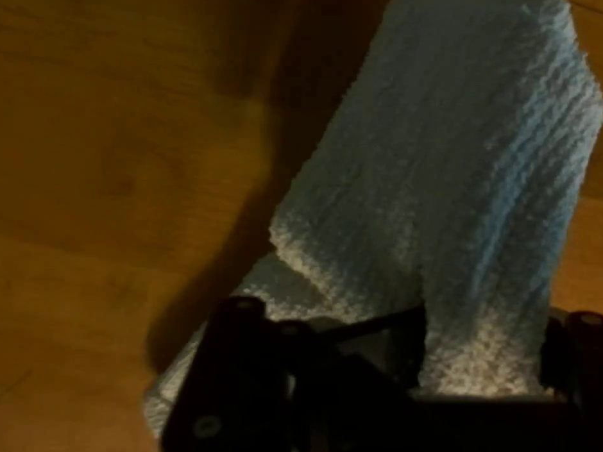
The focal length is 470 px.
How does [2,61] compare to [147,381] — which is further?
[147,381]

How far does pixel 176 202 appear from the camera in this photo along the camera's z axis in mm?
196

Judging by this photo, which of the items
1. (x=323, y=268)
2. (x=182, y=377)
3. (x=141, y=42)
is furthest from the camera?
(x=182, y=377)

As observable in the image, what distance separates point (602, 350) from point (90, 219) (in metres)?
0.182

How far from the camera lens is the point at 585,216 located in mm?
203

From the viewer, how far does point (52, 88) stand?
0.603ft

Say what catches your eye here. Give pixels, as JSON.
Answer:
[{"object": "towel", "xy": [444, 155]}]

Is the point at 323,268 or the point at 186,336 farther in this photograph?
the point at 186,336

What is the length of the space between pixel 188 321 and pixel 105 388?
47 millimetres

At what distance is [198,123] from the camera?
0.188 m

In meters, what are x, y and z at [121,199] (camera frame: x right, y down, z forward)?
(-0.071, -0.010, 0.195)

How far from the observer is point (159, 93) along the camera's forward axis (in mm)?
185

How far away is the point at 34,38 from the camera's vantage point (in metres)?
0.180

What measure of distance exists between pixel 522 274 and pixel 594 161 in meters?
0.118

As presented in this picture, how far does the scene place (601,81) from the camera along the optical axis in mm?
190

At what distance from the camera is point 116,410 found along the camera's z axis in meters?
0.217

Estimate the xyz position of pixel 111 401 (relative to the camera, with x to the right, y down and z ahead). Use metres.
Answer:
(-0.083, 0.077, 0.215)

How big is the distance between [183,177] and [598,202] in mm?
182
